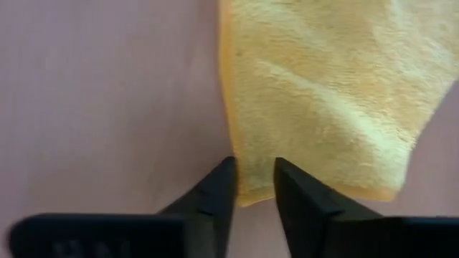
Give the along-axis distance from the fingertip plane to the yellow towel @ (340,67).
Roughly 0.030 m
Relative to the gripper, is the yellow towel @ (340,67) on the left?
No
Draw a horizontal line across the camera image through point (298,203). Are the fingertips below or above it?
Above
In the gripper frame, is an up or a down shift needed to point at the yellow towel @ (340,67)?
Up
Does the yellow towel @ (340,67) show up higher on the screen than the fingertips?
Yes
